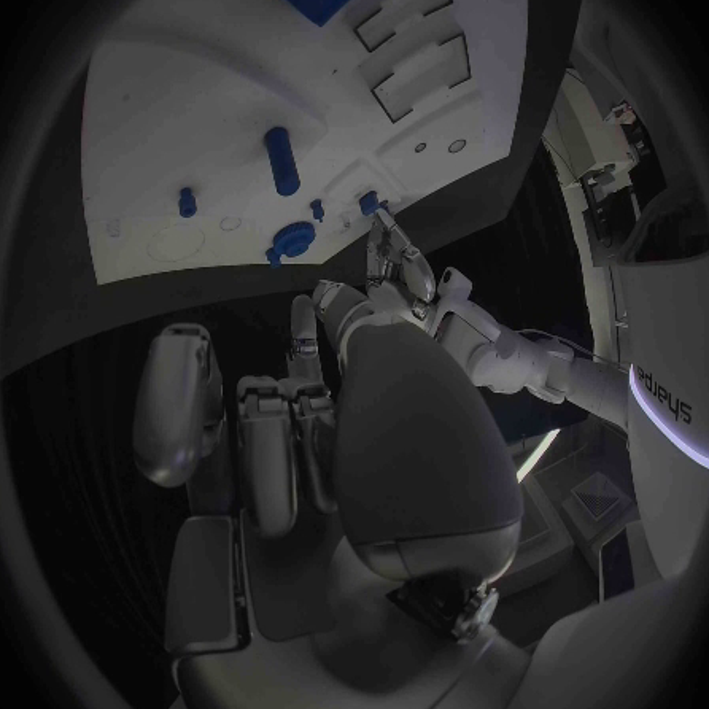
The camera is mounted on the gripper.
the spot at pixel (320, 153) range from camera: 6.3 inches
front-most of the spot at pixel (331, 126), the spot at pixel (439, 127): The spot at pixel (331, 126)
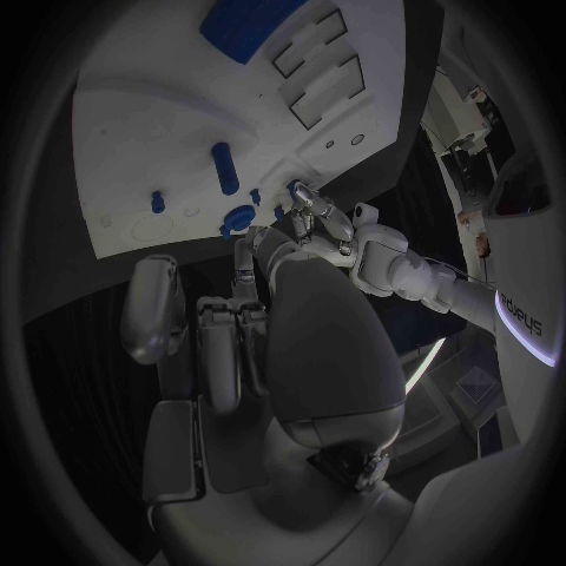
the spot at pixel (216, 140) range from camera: 4.4 inches
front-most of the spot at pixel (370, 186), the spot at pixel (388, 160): The spot at pixel (388, 160)
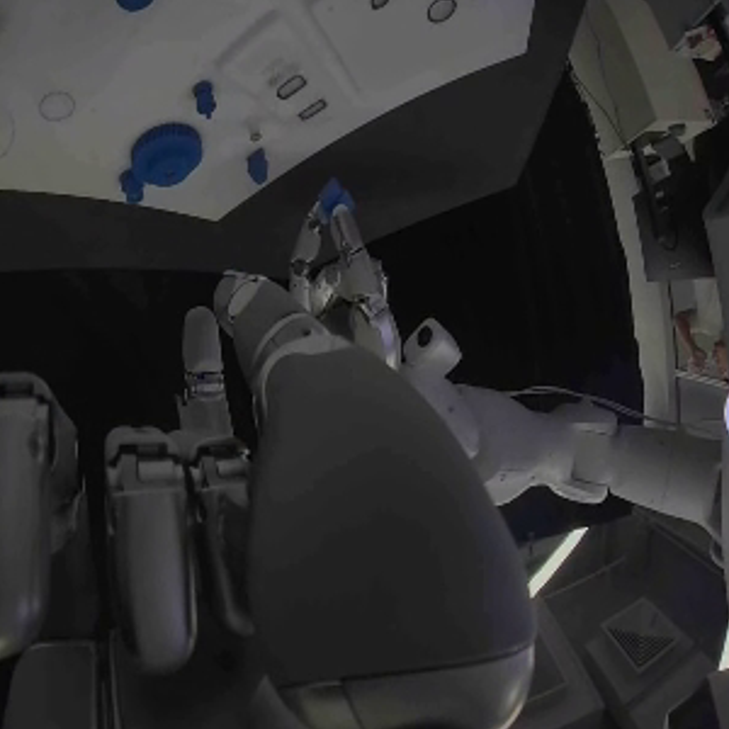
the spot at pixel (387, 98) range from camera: 11.1 inches
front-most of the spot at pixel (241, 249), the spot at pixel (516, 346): The spot at pixel (241, 249)
